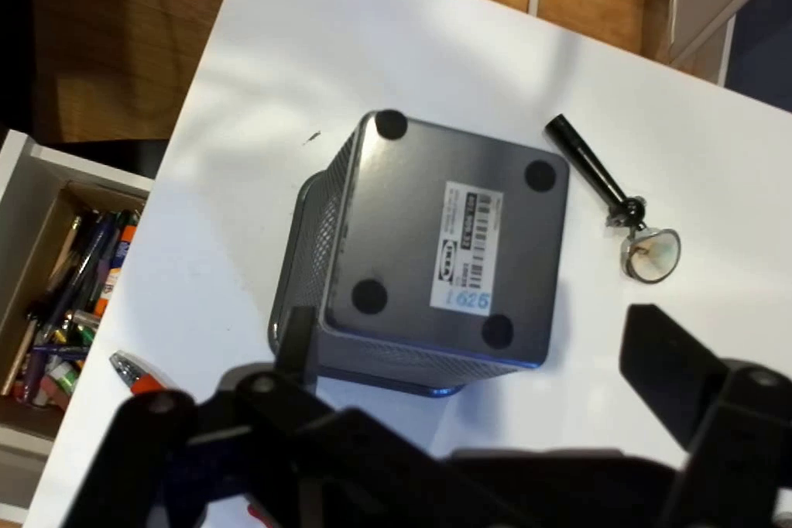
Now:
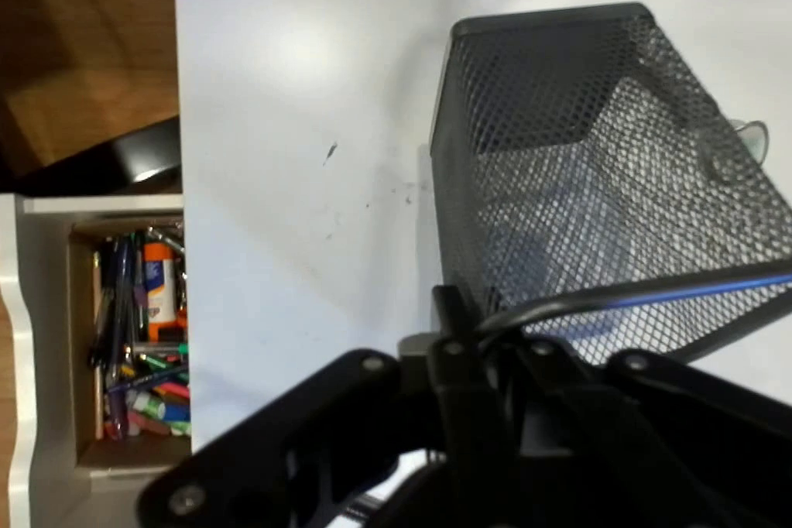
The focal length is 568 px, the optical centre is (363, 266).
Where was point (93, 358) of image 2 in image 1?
[32, 312]
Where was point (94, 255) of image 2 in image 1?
[76, 218]
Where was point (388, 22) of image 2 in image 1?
[399, 52]
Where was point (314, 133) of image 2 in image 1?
[307, 115]
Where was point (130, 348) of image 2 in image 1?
[72, 314]
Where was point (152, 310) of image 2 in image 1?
[107, 286]
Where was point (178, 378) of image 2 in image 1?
hidden
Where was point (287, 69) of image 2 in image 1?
[303, 57]
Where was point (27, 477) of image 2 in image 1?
out of view
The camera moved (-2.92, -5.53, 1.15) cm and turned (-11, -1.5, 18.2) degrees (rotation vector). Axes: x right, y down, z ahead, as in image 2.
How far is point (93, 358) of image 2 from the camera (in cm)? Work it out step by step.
Same point in image 1: (32, 312)
Lens distortion: small
With the camera's turn undone = (32, 312) rotated by (11, 1.5, -18.2) degrees = (69, 301)
Shift in y = 301 − 358 = -57 px
Pixels from centre = 301 − 266 = 35 px
Depth = (focal length × move down − pixels from centre × move ahead) ÷ shift = (568 × (-5.53) − 35 × 1.15) ÷ (-57) = (-3141.04 − 40.25) ÷ (-57) = -3181.29 ÷ (-57) = 55.8 cm
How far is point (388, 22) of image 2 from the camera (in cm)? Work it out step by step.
Same point in image 1: (399, 52)
Lens distortion: small
With the camera's turn undone = (399, 52) rotated by (11, 1.5, -18.2) degrees = (324, -85)
Shift in y = -85 − 22 = -107 px
Pixels from centre = -85 − 266 = -351 px
Depth = (focal length × move down − pixels from centre × move ahead) ÷ shift = (568 × (-5.53) − (-351) × 1.15) ÷ (-107) = (-3141.04 − (-403.65)) ÷ (-107) = -2737.39 ÷ (-107) = 25.6 cm
